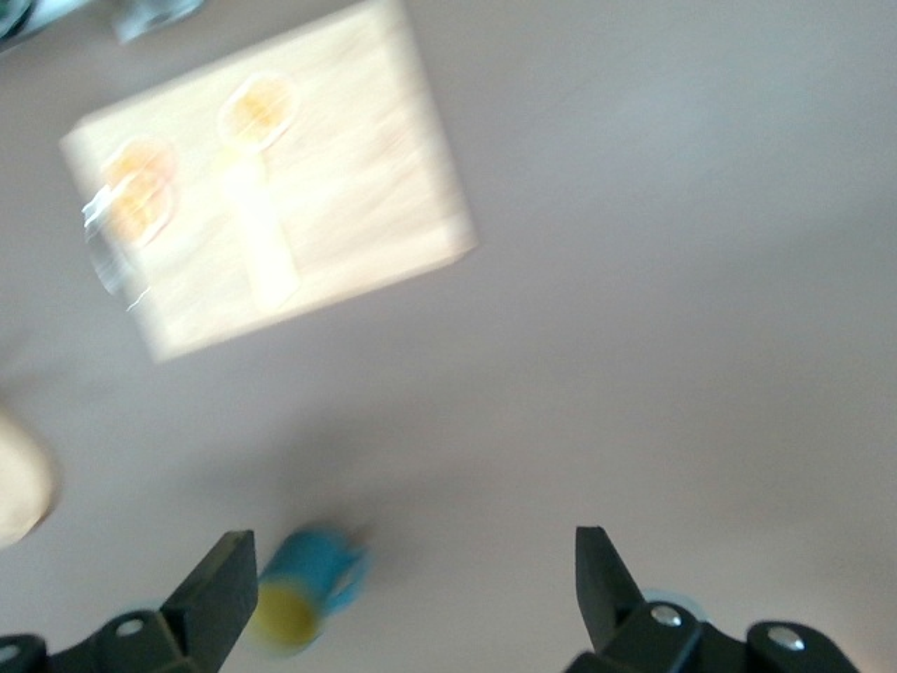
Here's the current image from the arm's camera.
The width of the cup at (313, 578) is 8 cm.
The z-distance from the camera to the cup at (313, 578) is 52 cm.
